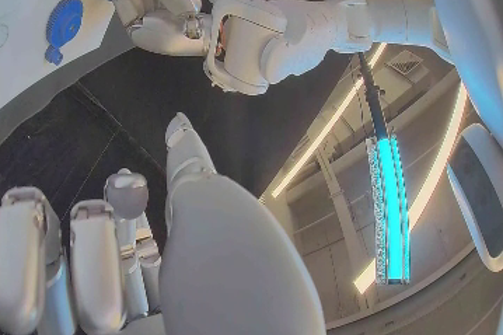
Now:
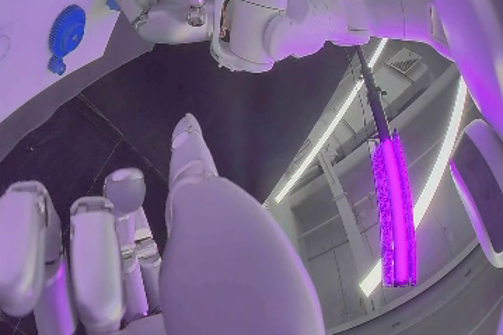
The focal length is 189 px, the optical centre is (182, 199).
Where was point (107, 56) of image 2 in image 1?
[104, 47]
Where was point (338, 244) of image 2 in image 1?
[333, 241]
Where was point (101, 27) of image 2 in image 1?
[98, 18]
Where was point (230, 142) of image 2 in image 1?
[227, 135]
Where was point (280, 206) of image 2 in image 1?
[277, 201]
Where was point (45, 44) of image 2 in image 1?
[42, 34]
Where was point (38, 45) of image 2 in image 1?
[35, 35]
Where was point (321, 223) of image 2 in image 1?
[317, 220]
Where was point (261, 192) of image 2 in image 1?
[257, 187]
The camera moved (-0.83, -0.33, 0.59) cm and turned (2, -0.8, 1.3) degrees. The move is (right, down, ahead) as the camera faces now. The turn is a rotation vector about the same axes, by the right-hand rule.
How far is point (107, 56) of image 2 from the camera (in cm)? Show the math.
Same point in image 1: (104, 47)
Lens distortion: too large to triangulate
Estimated depth ≈ 37.5 cm
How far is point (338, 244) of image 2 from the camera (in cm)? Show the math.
Same point in image 1: (333, 241)
Lens distortion: too large to triangulate
Estimated depth ≈ 215.1 cm
